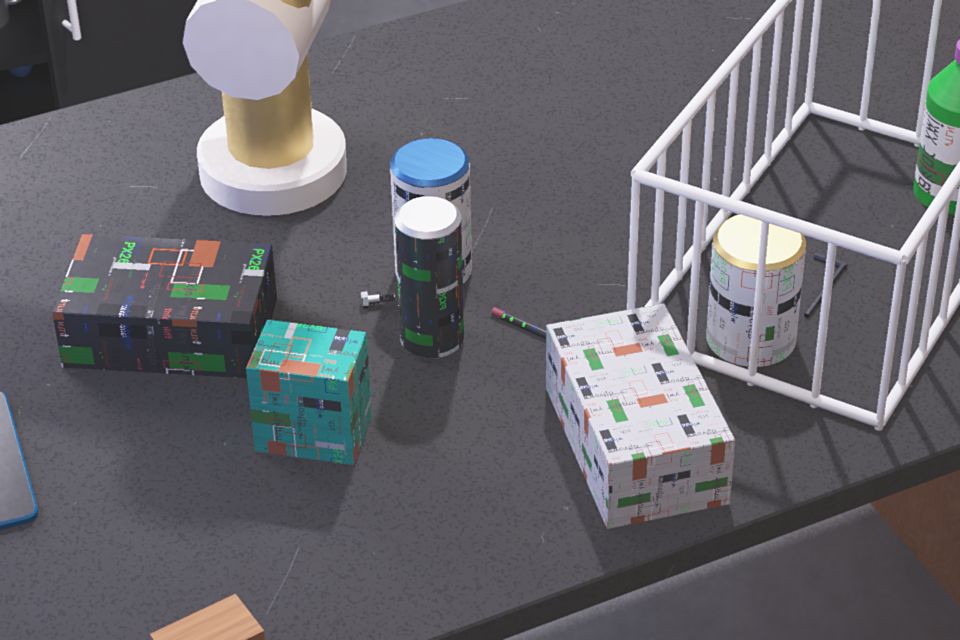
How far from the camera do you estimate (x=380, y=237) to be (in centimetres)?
195.0

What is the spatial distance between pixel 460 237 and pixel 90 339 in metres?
0.315

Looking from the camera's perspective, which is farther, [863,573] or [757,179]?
[863,573]

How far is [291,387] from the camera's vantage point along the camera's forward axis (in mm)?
1689

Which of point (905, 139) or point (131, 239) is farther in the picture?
point (905, 139)

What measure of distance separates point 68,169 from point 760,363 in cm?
67.3

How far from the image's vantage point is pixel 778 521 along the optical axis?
1.691 metres

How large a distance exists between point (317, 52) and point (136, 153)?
9.05 inches

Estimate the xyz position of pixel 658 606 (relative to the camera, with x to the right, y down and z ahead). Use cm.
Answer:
(21.5, 34.5, 266.0)

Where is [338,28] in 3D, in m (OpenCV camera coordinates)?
(-0.233, -0.481, 3.644)

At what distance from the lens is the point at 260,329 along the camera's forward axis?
71.55 inches

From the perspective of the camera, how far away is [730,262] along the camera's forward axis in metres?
1.748

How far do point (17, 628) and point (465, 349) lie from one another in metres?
0.444

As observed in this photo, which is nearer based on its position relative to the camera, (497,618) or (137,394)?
(497,618)

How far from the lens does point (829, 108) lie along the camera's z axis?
2.073 meters

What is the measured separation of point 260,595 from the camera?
5.336ft

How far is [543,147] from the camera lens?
80.72 inches
